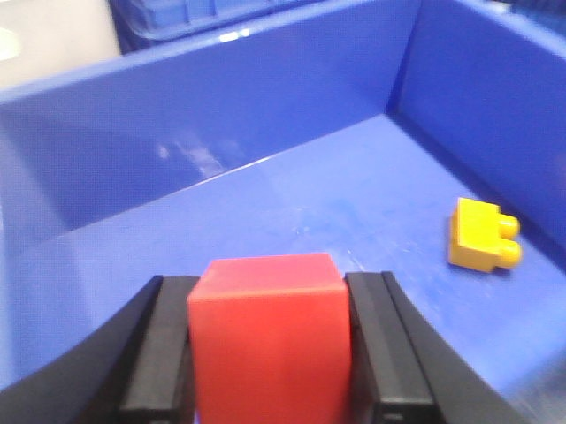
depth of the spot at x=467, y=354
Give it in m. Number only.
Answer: 0.350
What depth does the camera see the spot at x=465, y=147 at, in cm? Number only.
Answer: 48.0
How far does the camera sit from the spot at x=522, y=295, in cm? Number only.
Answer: 38.3
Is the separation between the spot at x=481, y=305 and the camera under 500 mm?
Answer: Yes
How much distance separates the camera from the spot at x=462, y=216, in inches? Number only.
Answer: 16.1
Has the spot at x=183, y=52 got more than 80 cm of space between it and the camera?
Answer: No
